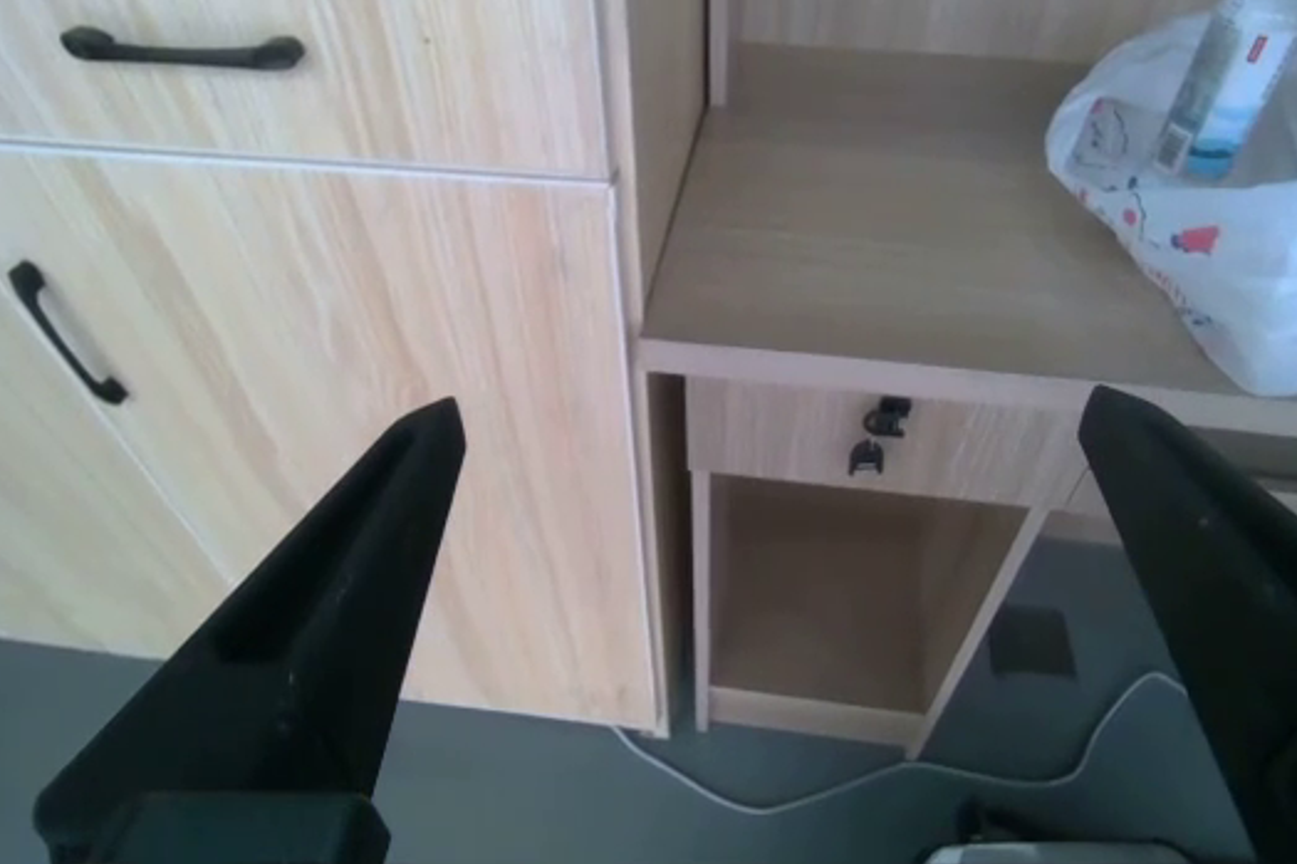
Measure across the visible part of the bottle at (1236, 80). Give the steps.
True size ~ 5.1 cm
Opposite edges: (1194, 60), (1268, 96)
Size in the image = sqrt((1268 - 1194)**2 + (96 - 60)**2) = 82 px
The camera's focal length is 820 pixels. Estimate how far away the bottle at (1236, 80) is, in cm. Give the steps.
Distance = focal length * true size / size in the image = 820 * 5.1 / 82 = 51.0 cm
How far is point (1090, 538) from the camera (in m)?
1.17
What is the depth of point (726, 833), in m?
0.94
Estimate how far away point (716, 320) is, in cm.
52.4
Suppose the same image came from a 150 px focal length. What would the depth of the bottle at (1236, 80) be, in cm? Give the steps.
Distance = focal length * true size / size in the image = 150 * 5.1 / 82 = 9.3 cm
